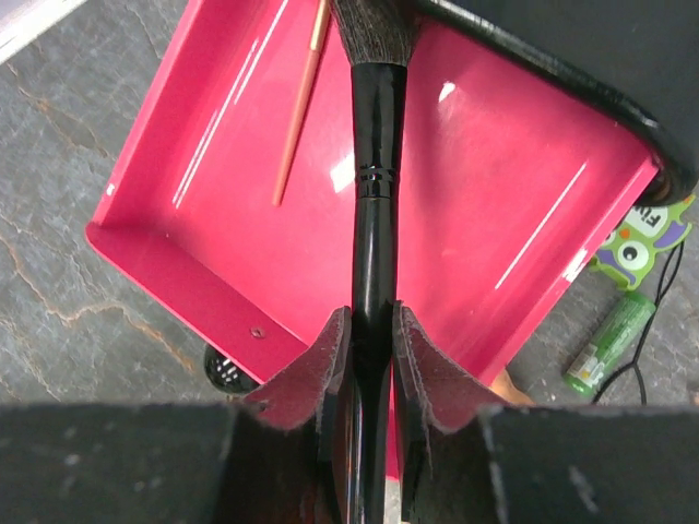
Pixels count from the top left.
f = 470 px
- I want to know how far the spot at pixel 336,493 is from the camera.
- 7.8 cm.
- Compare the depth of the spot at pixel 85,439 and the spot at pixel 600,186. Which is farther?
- The spot at pixel 600,186.
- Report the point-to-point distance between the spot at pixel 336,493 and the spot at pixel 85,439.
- 5.4 cm.
